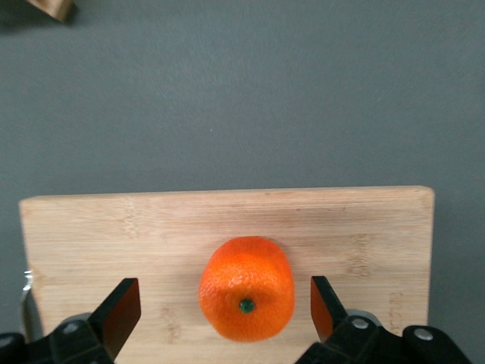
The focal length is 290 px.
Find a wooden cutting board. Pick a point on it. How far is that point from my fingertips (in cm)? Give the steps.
Where the fingertips would meet: pixel (226, 296), depth ≈ 16.4 cm
Wooden cutting board: pixel (364, 238), depth ≈ 23.0 cm
Ahead = object depth − fingertip depth = 23.0 − 16.4 = 6.6 cm
Right of the fingertips ≈ 10.5 cm
Down from the fingertips ≈ -2.0 cm
Straight-line distance = √(ahead² + right² + down²) = √(6.6² + 10.5² + (-2.0)²) = 12.6 cm
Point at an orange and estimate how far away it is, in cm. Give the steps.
Location: (246, 290)
Opposite edges: (246, 236), (246, 341)
Span in pixels = 341 − 236 = 105 px
True span ≈ 7.1 cm
Distance = focal length × true span ÷ span in pixels = 290 × 7.1 ÷ 105 = 19.6 cm
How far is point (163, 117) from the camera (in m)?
0.236
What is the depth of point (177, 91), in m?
0.233
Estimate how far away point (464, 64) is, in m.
0.222
